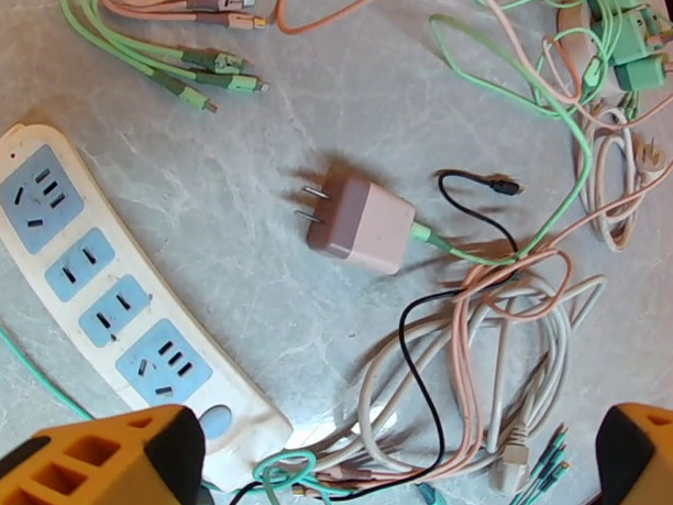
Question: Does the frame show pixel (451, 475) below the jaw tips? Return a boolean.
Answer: True.

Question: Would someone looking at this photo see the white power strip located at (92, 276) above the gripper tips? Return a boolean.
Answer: True.

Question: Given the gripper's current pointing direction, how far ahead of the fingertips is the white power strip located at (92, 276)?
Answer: Approx. 67 millimeters.

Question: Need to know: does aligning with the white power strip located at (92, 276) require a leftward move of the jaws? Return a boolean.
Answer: True

